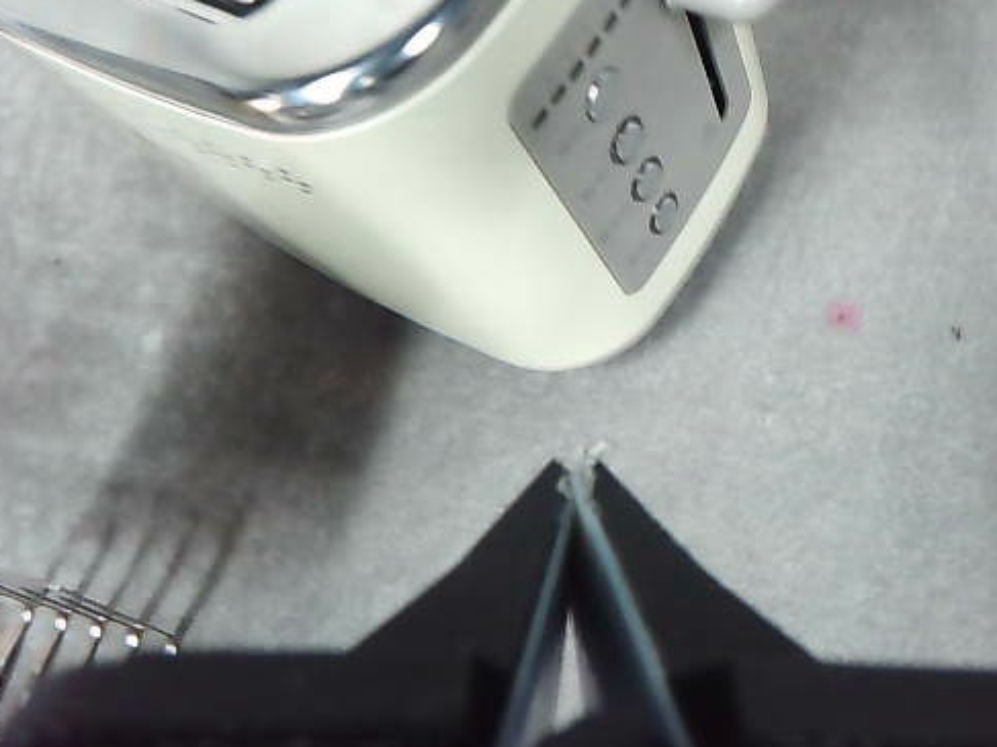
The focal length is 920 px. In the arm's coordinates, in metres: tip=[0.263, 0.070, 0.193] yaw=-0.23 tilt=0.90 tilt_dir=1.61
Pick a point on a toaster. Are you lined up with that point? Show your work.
Toaster: pixel (394, 58)
Where the gripper would land, going straight down: (772, 649)
Offset right in the image: about -0.043 m
Offset up in the image: about 0.094 m
Image right, in the arm's axes = (cos(yaw), sin(yaw)) = (cos(-0.23), sin(-0.23)) = (0.974, -0.228)
Image up, in the arm's axes = (-sin(yaw), cos(yaw)) = (0.228, 0.974)
Move = offset right * image right + offset up * image up = -0.043 * (0.974, -0.228) + 0.094 * (0.228, 0.974) = (-0.020, 0.101) m
Goal = tip + move = (0.263, 0.070) + (-0.020, 0.101) = (0.243, 0.171) m
Distance to move = sqrt((-0.020)^2 + 0.101^2) = 0.103 m
Lined up (within 0.02 m)? 0.103 >= 0.02, so no
